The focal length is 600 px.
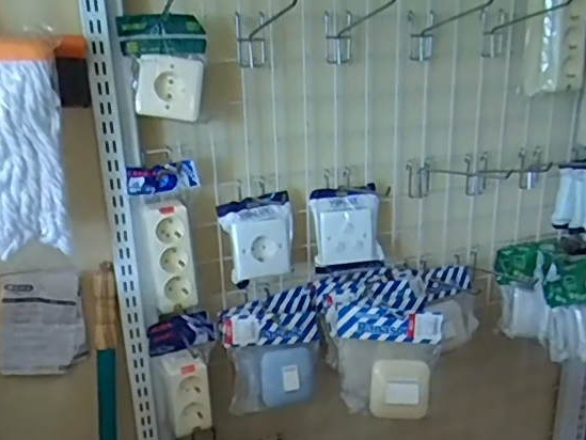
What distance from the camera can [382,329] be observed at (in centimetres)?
84.2

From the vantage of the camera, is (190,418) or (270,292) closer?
(190,418)

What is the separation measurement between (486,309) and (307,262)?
406 mm

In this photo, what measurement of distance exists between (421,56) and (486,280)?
459 millimetres

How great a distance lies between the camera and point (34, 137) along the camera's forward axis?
2.327 feet

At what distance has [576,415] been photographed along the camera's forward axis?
1.39 m

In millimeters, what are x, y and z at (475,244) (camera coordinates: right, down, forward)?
(352, 46, 1148)

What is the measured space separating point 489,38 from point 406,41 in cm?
17.4

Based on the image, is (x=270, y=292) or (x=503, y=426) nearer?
(x=270, y=292)

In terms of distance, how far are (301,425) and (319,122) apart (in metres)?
0.56

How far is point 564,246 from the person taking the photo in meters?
1.18

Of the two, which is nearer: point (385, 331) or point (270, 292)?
point (385, 331)

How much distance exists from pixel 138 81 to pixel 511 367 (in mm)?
954

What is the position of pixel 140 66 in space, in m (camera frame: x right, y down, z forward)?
(-0.200, -0.202, 0.805)

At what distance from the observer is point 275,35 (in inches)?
35.89

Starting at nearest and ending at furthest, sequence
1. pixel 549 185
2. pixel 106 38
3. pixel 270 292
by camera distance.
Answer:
1. pixel 106 38
2. pixel 270 292
3. pixel 549 185

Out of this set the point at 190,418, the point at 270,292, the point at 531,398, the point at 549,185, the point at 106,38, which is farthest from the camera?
the point at 531,398

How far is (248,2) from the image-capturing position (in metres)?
0.89

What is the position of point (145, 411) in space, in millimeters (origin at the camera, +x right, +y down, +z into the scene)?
(-230, 299, 947)

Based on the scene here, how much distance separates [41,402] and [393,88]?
0.77 meters

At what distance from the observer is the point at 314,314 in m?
0.94

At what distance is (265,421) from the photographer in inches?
42.93

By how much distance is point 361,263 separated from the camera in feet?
3.28
